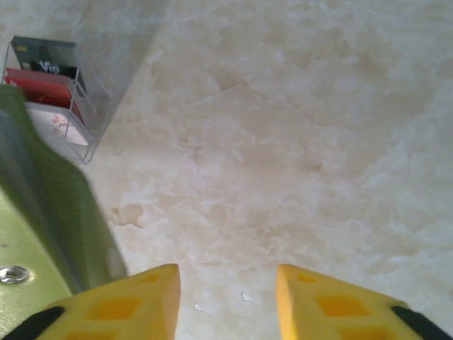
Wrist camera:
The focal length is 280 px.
Is the case at (42,233) found on the right side of the jaws from the camera's view? Answer yes or no.
no
The card holder at (53,92), left or right of the fingertips, and how much? No need to be exact. Spell it out.
nineteen centimetres to the left
From the fingertips, how far forward (along the gripper axis) is the credit cards at (39,78)? No need to be exact. Spell it out.
twenty-five centimetres
Distance and direction, both horizontal and vertical, from the gripper's aim to the credit cards at (39,78)? No need to be exact. Spell it out.
twenty-one centimetres to the left, three centimetres up
